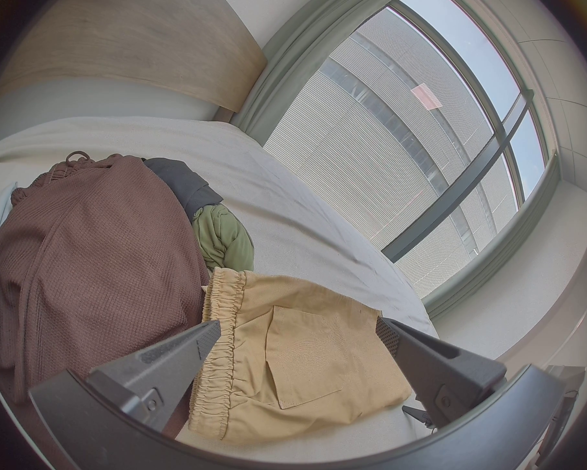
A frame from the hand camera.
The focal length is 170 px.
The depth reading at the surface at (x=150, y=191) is 16.1 cm.
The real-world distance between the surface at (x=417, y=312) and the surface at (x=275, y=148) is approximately 140.3 cm.
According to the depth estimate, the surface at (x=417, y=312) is 78.5 cm from the camera.
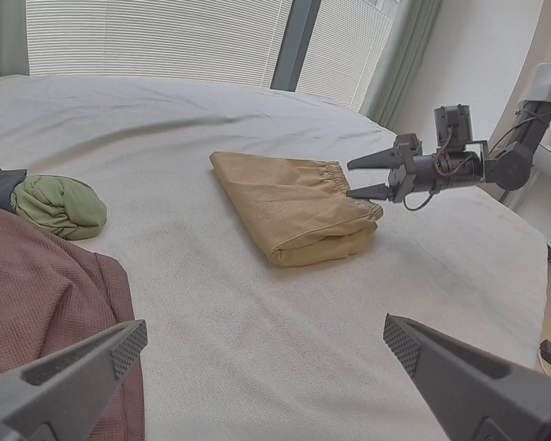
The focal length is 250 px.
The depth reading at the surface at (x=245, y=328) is 25.3 cm.
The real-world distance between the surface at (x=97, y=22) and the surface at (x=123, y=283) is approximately 118.8 cm.
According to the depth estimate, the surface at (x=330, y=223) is 35.6 cm from the camera.
